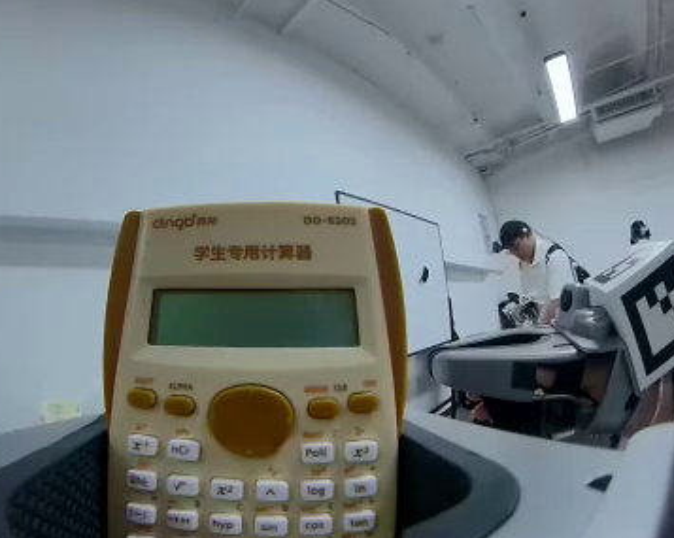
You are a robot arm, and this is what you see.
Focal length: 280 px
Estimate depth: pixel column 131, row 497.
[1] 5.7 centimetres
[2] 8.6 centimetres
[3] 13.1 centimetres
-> [1] 5.7 centimetres
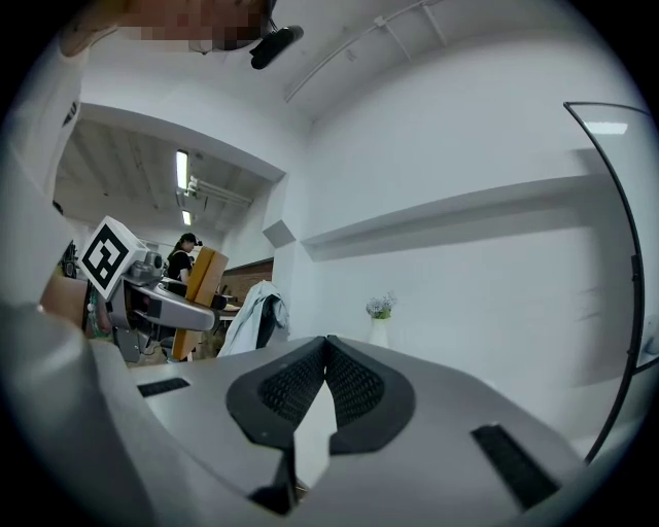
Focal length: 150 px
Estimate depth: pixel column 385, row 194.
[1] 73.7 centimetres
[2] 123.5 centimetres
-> [1] 73.7 centimetres
